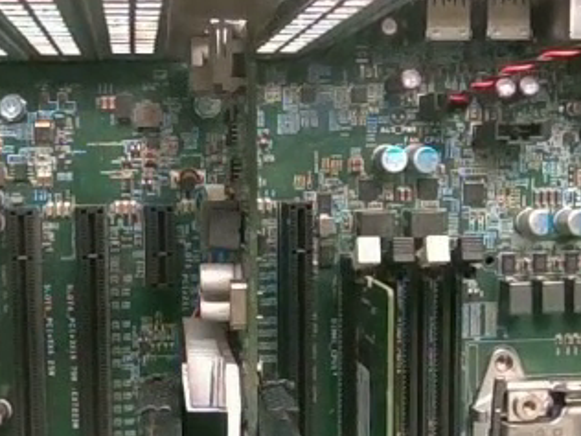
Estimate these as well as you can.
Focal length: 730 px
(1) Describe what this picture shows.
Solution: It shows a close view of the inside of a computer, with a green circuit board full of slots, capacitors and other small parts, a narrow card standing upright in the middle, and vented metal along the top left.
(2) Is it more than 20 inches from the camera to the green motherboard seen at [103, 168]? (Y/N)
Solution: N
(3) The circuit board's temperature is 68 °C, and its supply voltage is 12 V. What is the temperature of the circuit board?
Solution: 68 °C
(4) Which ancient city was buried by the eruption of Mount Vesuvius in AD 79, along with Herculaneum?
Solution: Pompeii
